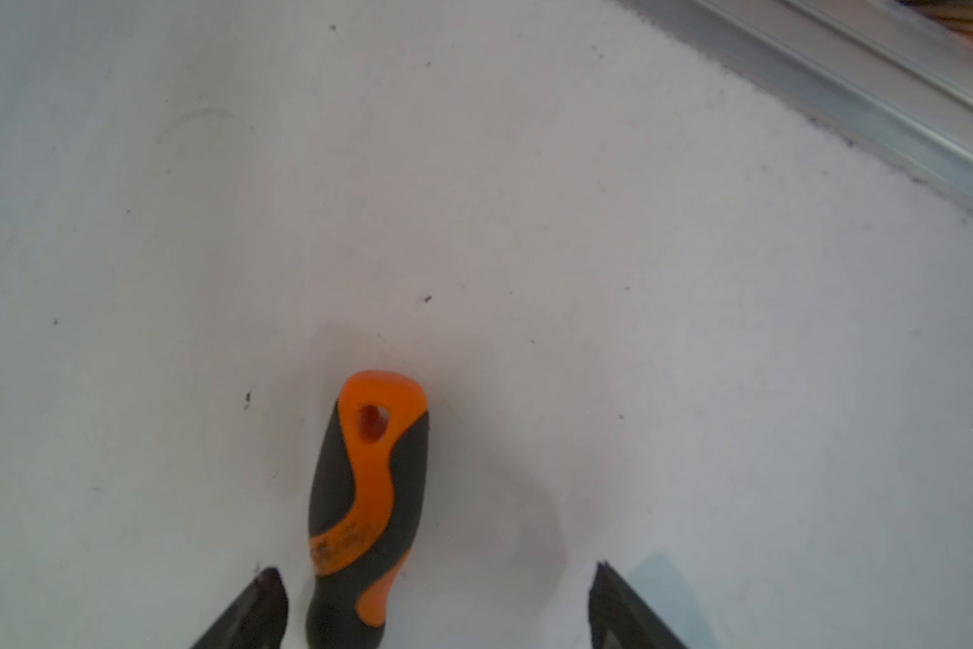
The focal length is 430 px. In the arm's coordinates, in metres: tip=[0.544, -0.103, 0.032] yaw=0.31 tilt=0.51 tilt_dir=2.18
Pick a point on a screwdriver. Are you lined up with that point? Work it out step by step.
Screwdriver: pixel (369, 479)
Spot straight below the gripper: (443, 549)
Gap right in the image ≈ -0.012 m
Gap up in the image ≈ 0.024 m
Image right, in the arm's axes = (cos(yaw), sin(yaw)) = (cos(0.31), sin(0.31)) = (0.952, 0.305)
Image up, in the arm's axes = (-sin(yaw), cos(yaw)) = (-0.305, 0.952)
Move = gap right · image right + gap up · image up = -0.012 · (0.952, 0.305) + 0.024 · (-0.305, 0.952) = (-0.019, 0.019) m
New position = tip + move = (0.544, -0.103) + (-0.019, 0.019) = (0.525, -0.084) m
Length of the move = √((-0.019)² + 0.019²) = 0.027 m
Lined up (within 0.02 m)? 0.027 ≥ 0.02, so no
